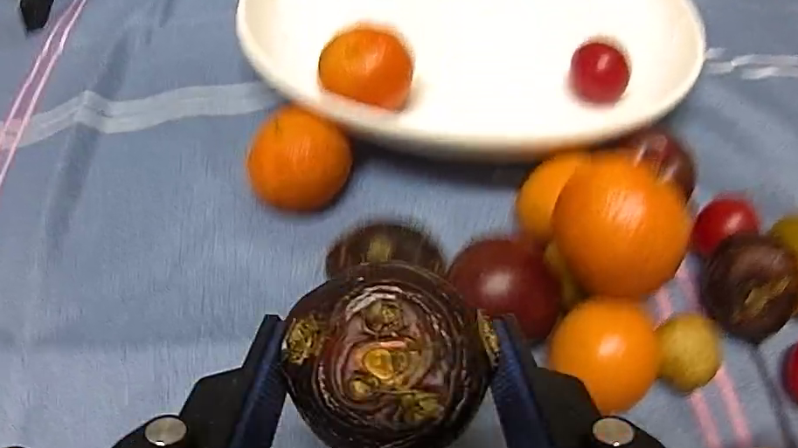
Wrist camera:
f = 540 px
> For the dark fruit at (x=387, y=357) and the orange at (x=300, y=156), which is farther from the camera?
The orange.
> Say the depth of the small yellow fruit at (x=689, y=341). I need it in centimeters. No need to be exact.
16 centimetres.
> Give your best guess for how wide the orange at (x=300, y=156) is. I need it in centimeters. No need to be exact.
4 centimetres.
> How wide must the gripper open to fit around the dark fruit at (x=387, y=357)? I need it in centimeters. No need to be exact.
4 centimetres.
